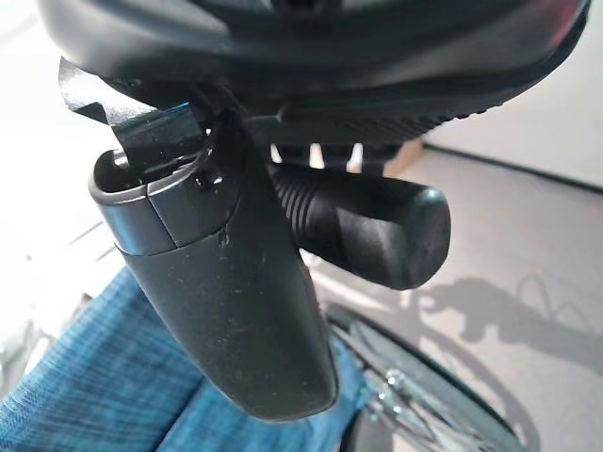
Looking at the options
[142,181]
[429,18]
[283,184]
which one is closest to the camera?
[429,18]

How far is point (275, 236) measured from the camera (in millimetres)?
72

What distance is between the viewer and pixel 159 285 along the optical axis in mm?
65

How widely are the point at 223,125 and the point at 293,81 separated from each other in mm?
19

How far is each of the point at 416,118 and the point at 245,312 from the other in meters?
0.06

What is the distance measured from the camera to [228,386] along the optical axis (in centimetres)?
8.1

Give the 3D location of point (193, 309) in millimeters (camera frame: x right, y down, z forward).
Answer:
(-26, 18, 68)

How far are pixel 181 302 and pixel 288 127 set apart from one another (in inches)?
1.94

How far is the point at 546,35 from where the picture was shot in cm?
4.4

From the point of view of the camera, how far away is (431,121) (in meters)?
0.06

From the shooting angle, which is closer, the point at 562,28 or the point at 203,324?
the point at 562,28

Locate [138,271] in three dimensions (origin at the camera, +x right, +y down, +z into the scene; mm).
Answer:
(-37, 8, 64)

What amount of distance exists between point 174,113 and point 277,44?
0.99 inches

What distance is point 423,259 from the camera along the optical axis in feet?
0.24

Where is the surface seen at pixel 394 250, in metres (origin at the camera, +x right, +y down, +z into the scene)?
(0.023, 0.004, 0.071)

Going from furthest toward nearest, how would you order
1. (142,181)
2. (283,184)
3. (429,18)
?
(283,184)
(142,181)
(429,18)

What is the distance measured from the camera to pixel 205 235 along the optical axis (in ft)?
0.20

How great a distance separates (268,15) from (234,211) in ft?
0.12

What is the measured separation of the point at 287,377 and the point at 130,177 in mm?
67

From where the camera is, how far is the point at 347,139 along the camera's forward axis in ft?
0.25

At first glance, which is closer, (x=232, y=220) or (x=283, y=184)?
(x=232, y=220)

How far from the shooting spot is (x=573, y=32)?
4.8 centimetres

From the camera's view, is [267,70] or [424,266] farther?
[424,266]
